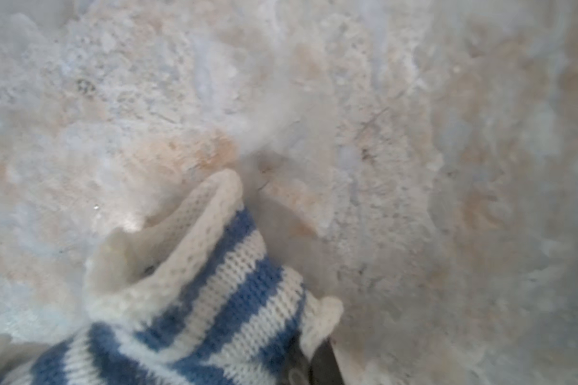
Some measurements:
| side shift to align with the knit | 2.6 cm to the left |
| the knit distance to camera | 8.4 cm |
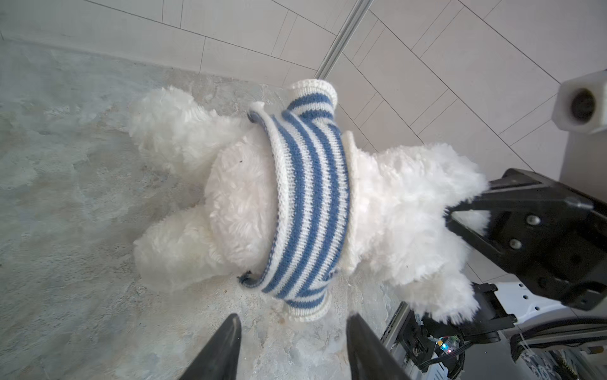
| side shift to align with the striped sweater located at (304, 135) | 0.9 cm to the right |
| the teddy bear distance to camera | 11.4 cm |
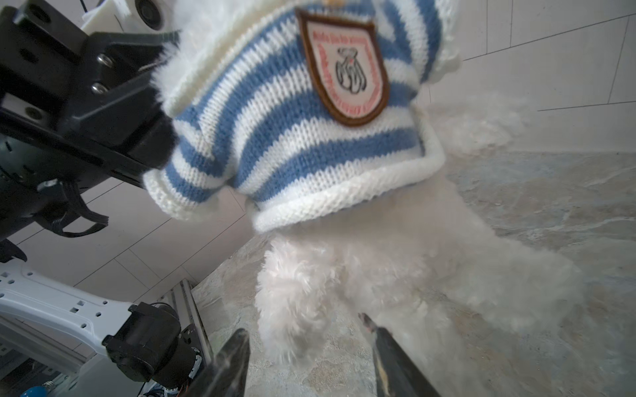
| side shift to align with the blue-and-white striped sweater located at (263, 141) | 1.6 cm to the left |
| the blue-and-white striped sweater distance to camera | 8.9 cm |
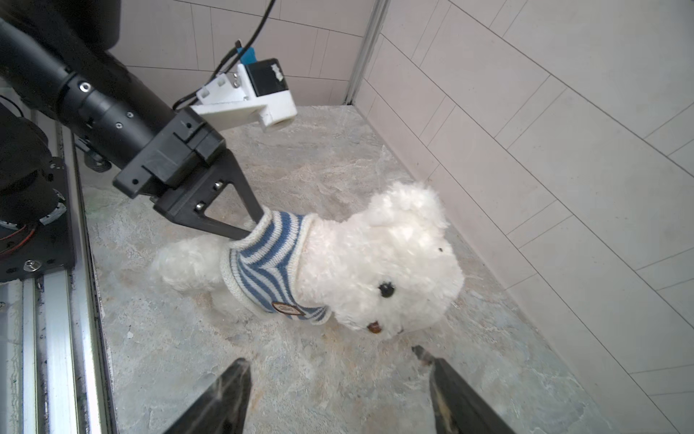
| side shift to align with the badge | 5.3 cm to the left |
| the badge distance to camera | 26.5 cm |
